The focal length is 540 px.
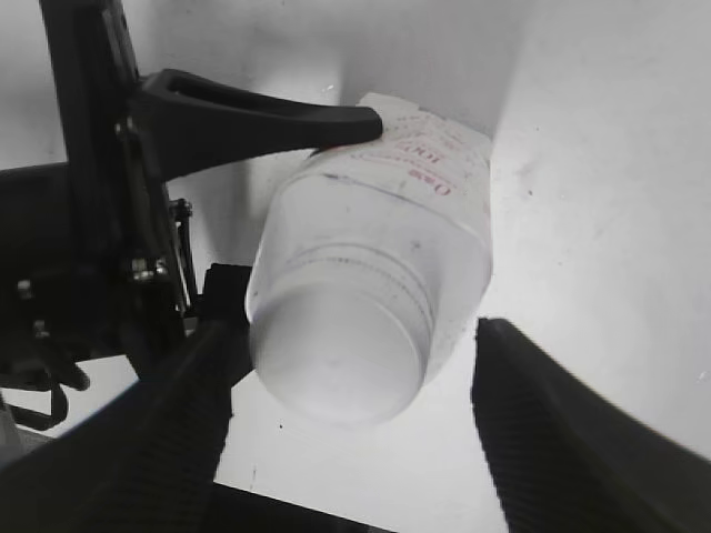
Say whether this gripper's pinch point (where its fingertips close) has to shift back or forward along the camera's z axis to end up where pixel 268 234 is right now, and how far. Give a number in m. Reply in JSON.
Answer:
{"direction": "forward", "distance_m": 0.020}

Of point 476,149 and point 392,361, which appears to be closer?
point 392,361

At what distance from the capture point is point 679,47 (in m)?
0.191

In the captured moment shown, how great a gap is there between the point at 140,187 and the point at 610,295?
18.9 cm

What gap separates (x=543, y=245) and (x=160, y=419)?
184 mm

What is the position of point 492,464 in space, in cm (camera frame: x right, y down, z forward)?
(2.7, 4.4, 10.9)

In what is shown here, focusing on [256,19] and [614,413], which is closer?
[614,413]

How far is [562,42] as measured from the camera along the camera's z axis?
198 mm

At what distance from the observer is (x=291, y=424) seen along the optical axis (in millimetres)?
299

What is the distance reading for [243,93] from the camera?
0.583 feet

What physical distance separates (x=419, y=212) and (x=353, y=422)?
0.051 metres

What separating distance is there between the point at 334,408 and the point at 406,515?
0.225 meters

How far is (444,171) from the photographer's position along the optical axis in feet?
0.500

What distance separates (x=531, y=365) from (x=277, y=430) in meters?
0.235

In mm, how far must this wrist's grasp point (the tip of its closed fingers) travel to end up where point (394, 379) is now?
12

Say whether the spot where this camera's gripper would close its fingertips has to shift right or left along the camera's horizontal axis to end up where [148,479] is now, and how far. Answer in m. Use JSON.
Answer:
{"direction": "left", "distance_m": 0.028}

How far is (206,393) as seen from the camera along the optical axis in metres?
0.102

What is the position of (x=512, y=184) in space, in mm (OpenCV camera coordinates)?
(63, -25, 221)

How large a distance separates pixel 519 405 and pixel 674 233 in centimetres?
16.0

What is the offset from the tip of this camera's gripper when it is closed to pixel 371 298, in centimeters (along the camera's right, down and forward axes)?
(0.4, -1.5, -1.2)

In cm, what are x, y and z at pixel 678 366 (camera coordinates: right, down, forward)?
(13.9, 5.3, 24.0)

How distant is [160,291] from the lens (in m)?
0.177

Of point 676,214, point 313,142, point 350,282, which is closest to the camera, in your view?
point 350,282

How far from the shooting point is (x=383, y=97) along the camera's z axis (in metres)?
0.216

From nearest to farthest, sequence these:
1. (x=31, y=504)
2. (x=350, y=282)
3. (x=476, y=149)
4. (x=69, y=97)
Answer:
(x=31, y=504) → (x=350, y=282) → (x=69, y=97) → (x=476, y=149)

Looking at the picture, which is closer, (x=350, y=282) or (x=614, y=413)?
(x=614, y=413)

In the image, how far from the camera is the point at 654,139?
0.204 meters
